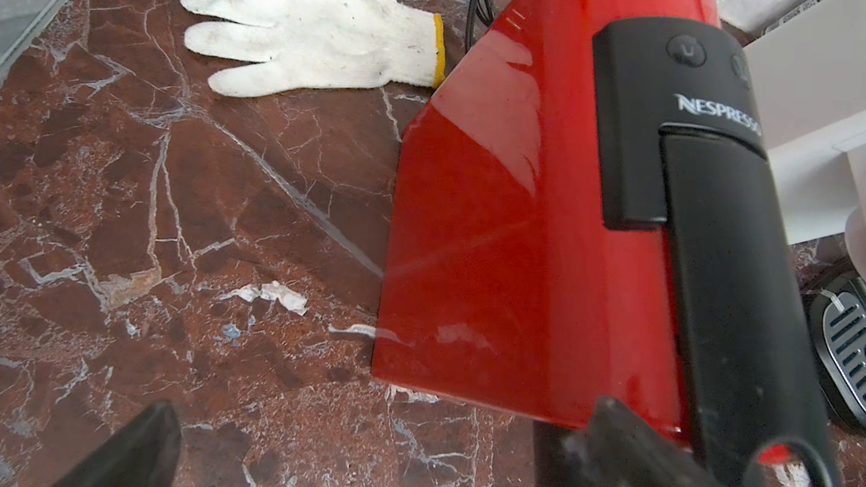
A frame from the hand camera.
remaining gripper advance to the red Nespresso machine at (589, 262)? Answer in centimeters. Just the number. 4.0
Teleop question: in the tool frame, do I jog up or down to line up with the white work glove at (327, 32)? up
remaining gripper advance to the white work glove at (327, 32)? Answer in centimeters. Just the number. 29.0
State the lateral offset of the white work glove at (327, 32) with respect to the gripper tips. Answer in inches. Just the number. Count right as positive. -1.8
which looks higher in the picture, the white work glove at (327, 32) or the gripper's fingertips the white work glove at (327, 32)
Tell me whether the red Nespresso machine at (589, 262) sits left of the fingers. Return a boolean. false
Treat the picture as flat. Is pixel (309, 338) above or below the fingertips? above
